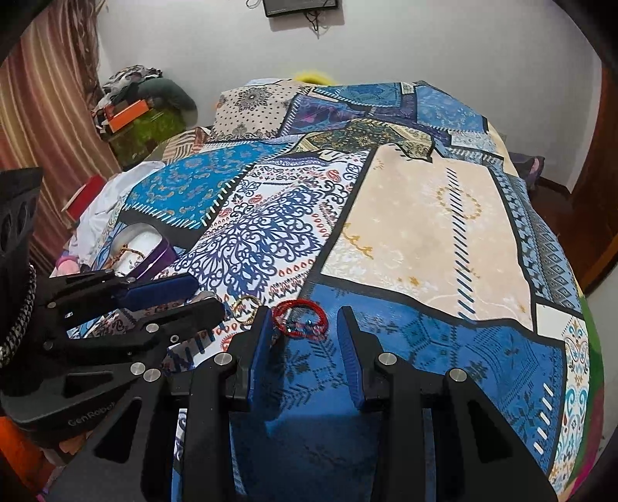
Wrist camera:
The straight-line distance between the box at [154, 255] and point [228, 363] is 0.175 m.
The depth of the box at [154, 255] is 0.200 m.
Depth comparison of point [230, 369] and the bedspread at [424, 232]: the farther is the bedspread at [424, 232].
